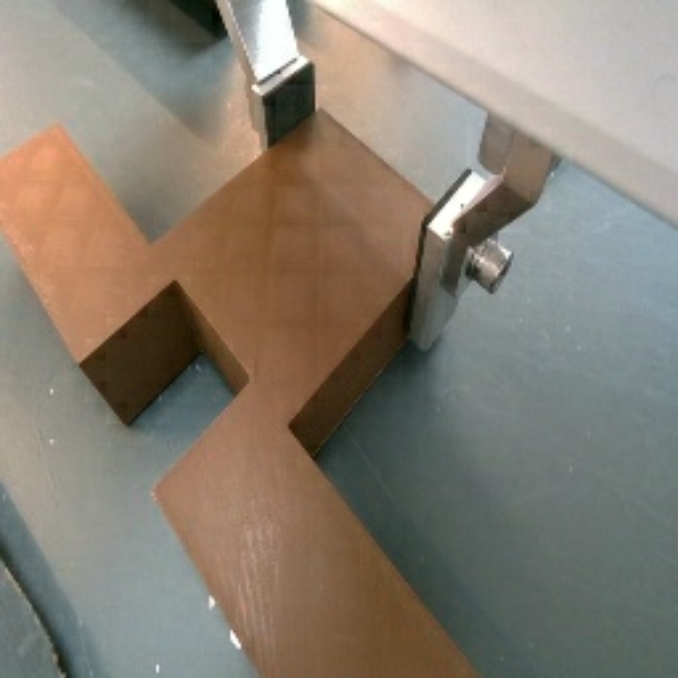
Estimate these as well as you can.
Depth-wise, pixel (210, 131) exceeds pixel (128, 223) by two inches.
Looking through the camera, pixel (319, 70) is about eight inches away.
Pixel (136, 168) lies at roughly seven inches from the camera.
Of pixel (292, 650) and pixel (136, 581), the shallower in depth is pixel (292, 650).
